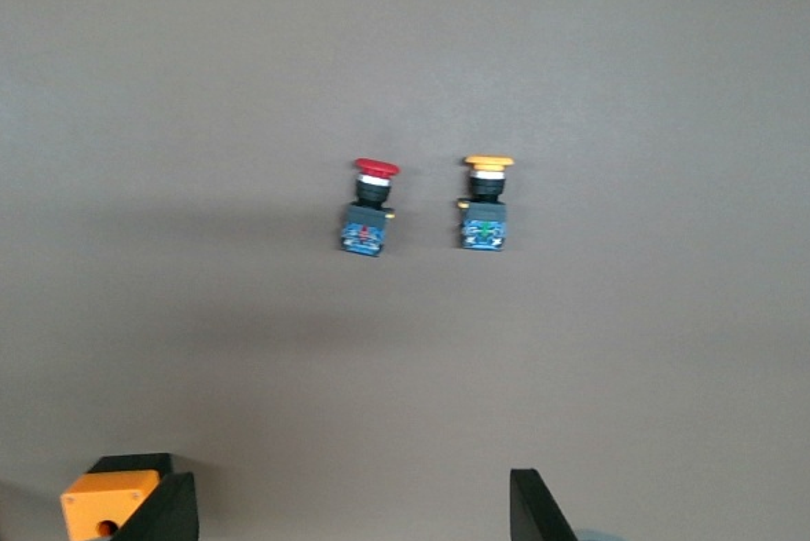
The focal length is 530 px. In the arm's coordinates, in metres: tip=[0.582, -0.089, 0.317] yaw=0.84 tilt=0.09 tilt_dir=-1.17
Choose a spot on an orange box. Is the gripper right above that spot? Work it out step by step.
Orange box: pixel (102, 500)
Spot straight below the gripper: (385, 283)
Offset right in the picture: about -0.249 m
Offset up in the picture: about -0.180 m
Picture right, in the arm's axes = (cos(yaw), sin(yaw)) = (cos(0.84), sin(0.84)) = (0.667, 0.745)
Picture up, in the arm's axes = (-sin(yaw), cos(yaw)) = (-0.745, 0.667)
Move = offset right * picture right + offset up * picture up = -0.249 * (0.667, 0.745) + (-0.180) * (-0.745, 0.667) = (-0.032, -0.306) m
Target = tip + move = (0.582, -0.089) + (-0.032, -0.306) = (0.550, -0.395) m
Distance to move = sqrt((-0.032)^2 + (-0.306)^2) = 0.308 m
Lined up (within 0.02 m)? 0.308 >= 0.02, so no
